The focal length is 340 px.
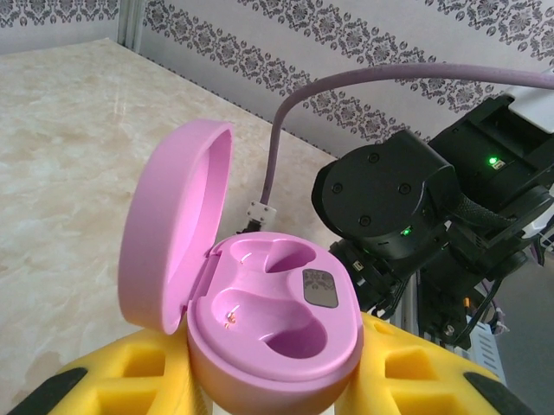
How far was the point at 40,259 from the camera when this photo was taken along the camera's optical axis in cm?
31.6

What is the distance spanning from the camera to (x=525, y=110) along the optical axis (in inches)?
9.21

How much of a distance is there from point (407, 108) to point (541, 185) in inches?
20.10

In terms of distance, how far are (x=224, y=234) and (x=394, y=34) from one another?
0.505 metres

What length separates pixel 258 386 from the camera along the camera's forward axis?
60mm

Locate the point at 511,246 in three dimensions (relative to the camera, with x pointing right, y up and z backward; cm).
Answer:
(28.1, -4.3, -39.5)

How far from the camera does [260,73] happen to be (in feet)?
2.462

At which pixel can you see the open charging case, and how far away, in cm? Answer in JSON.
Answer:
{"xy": [277, 332], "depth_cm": 7.7}

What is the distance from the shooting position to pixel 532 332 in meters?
0.513

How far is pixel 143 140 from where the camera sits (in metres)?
0.513

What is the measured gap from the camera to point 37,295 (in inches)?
11.49

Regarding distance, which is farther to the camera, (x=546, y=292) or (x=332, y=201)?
(x=546, y=292)

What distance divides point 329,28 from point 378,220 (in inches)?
23.75

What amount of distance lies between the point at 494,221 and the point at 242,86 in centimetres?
66.5

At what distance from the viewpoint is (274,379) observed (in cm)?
6.1

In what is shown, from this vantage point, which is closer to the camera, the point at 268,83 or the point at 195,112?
the point at 195,112

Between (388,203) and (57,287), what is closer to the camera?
(388,203)

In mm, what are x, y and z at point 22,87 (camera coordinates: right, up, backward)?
(-369, 182, -499)
